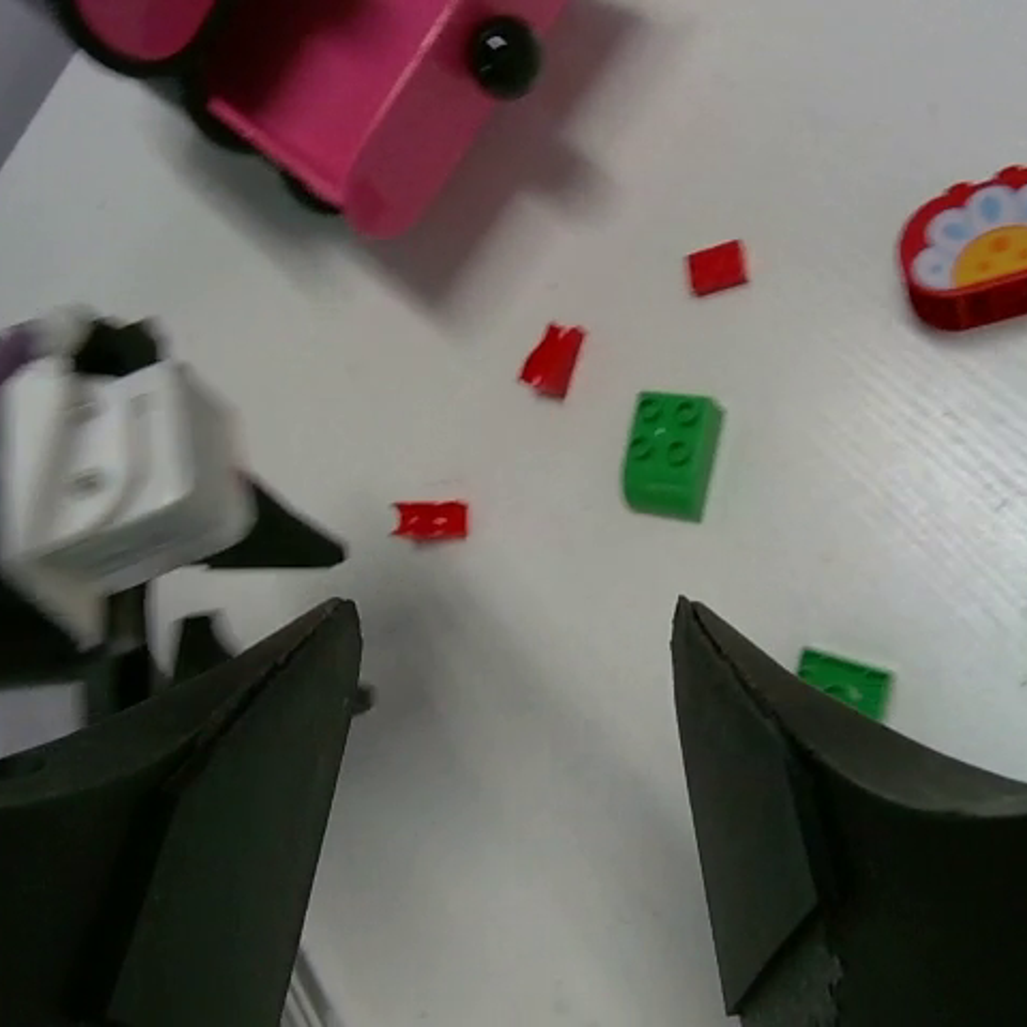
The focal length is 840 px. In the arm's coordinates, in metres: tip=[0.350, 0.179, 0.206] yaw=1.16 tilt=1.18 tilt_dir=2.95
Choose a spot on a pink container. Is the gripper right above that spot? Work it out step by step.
Pink container: pixel (343, 116)
Going straight down, the gripper lands at: (769, 682)
Error right in the picture: about -0.166 m
Error up in the picture: about 0.257 m
Picture right, in the arm's axes = (cos(yaw), sin(yaw)) = (cos(1.16), sin(1.16)) = (0.399, 0.917)
Picture up, in the arm's axes = (-sin(yaw), cos(yaw)) = (-0.917, 0.399)
Move = error right * picture right + error up * picture up = -0.166 * (0.399, 0.917) + 0.257 * (-0.917, 0.399) = (-0.302, -0.050) m
New position = tip + move = (0.350, 0.179) + (-0.302, -0.050) = (0.048, 0.129) m
Length of the move = sqrt((-0.302)^2 + (-0.050)^2) = 0.306 m
Lined up (within 0.02 m)? 0.306 >= 0.02, so no
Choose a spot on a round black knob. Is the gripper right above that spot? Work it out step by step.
Round black knob: pixel (503, 54)
Going straight down, the gripper lands at: (769, 682)
Error right in the picture: about -0.069 m
Error up in the picture: about 0.236 m
Picture right, in the arm's axes = (cos(yaw), sin(yaw)) = (cos(1.16), sin(1.16)) = (0.399, 0.917)
Picture up, in the arm's axes = (-sin(yaw), cos(yaw)) = (-0.917, 0.399)
Move = error right * picture right + error up * picture up = -0.069 * (0.399, 0.917) + 0.236 * (-0.917, 0.399) = (-0.244, 0.031) m
New position = tip + move = (0.350, 0.179) + (-0.244, 0.031) = (0.106, 0.210) m
Length of the move = sqrt((-0.244)^2 + 0.031^2) = 0.246 m
Lined up (within 0.02 m)? 0.246 >= 0.02, so no
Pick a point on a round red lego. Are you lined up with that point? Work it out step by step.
Round red lego: pixel (1004, 247)
Going straight down, the gripper lands at: (769, 682)
Error right in the picture: about 0.094 m
Error up in the picture: about 0.138 m
Picture right, in the arm's axes = (cos(yaw), sin(yaw)) = (cos(1.16), sin(1.16)) = (0.399, 0.917)
Picture up, in the arm's axes = (-sin(yaw), cos(yaw)) = (-0.917, 0.399)
Move = error right * picture right + error up * picture up = 0.094 * (0.399, 0.917) + 0.138 * (-0.917, 0.399) = (-0.089, 0.141) m
New position = tip + move = (0.350, 0.179) + (-0.089, 0.141) = (0.261, 0.320) m
Length of the move = sqrt((-0.089)^2 + 0.141^2) = 0.167 m
Lined up (within 0.02 m)? 0.167 >= 0.02, so no
